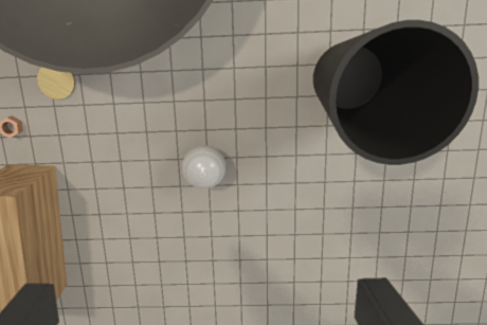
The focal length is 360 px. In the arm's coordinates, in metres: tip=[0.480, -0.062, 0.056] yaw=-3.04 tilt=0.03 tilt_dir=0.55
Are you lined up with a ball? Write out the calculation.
Ball: pixel (203, 166)
Going straight down, the gripper lands at: (216, 165)
Gap right in the image: about -0.008 m
Gap up in the image: about 0.000 m
Image right, in the arm's axes = (cos(yaw), sin(yaw)) = (cos(-3.04), sin(-3.04)) = (-0.995, -0.101)
Image up, in the arm's axes = (-sin(yaw), cos(yaw)) = (0.101, -0.995)
Move = gap right * image right + gap up * image up = -0.008 * (-0.995, -0.101) + 0.000 * (0.101, -0.995) = (0.008, 0.001) m
Target = tip + move = (0.480, -0.062) + (0.008, 0.001) = (0.488, -0.061) m
Distance to move = sqrt(0.008^2 + 0.001^2) = 0.008 m
Lined up (within 0.02 m)? 0.008 < 0.02, so yes
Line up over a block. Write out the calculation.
Block: pixel (13, 235)
Going straight down, the gripper lands at: (216, 165)
Gap right in the image: about -0.123 m
Gap up in the image: about -0.035 m
Image right, in the arm's axes = (cos(yaw), sin(yaw)) = (cos(-3.04), sin(-3.04)) = (-0.995, -0.101)
Image up, in the arm's axes = (-sin(yaw), cos(yaw)) = (0.101, -0.995)
Move = gap right * image right + gap up * image up = -0.123 * (-0.995, -0.101) + (-0.035) * (0.101, -0.995) = (0.119, 0.047) m
Target = tip + move = (0.480, -0.062) + (0.119, 0.047) = (0.599, -0.015) m
Distance to move = sqrt(0.119^2 + 0.047^2) = 0.128 m
Lined up before the move (within 0.02 m)? 0.128 >= 0.02, so no
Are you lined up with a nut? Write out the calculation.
Nut: pixel (5, 129)
Going straight down, the gripper lands at: (216, 165)
Gap right in the image: about -0.148 m
Gap up in the image: about 0.020 m
Image right, in the arm's axes = (cos(yaw), sin(yaw)) = (cos(-3.04), sin(-3.04)) = (-0.995, -0.101)
Image up, in the arm's axes = (-sin(yaw), cos(yaw)) = (0.101, -0.995)
Move = gap right * image right + gap up * image up = -0.148 * (-0.995, -0.101) + 0.020 * (0.101, -0.995) = (0.149, -0.005) m
Target = tip + move = (0.480, -0.062) + (0.149, -0.005) = (0.629, -0.067) m
Distance to move = sqrt(0.149^2 + (-0.005)^2) = 0.149 m
Lined up (within 0.02 m)? 0.149 >= 0.02, so no
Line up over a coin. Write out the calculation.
Coin: pixel (55, 83)
Going straight down, the gripper lands at: (216, 165)
Gap right in the image: about -0.108 m
Gap up in the image: about 0.051 m
Image right, in the arm's axes = (cos(yaw), sin(yaw)) = (cos(-3.04), sin(-3.04)) = (-0.995, -0.101)
Image up, in the arm's axes = (-sin(yaw), cos(yaw)) = (0.101, -0.995)
Move = gap right * image right + gap up * image up = -0.108 * (-0.995, -0.101) + 0.051 * (0.101, -0.995) = (0.113, -0.040) m
Target = tip + move = (0.480, -0.062) + (0.113, -0.040) = (0.593, -0.102) m
Distance to move = sqrt(0.113^2 + (-0.040)^2) = 0.120 m
Lined up before the move (within 0.02 m)? 0.120 >= 0.02, so no
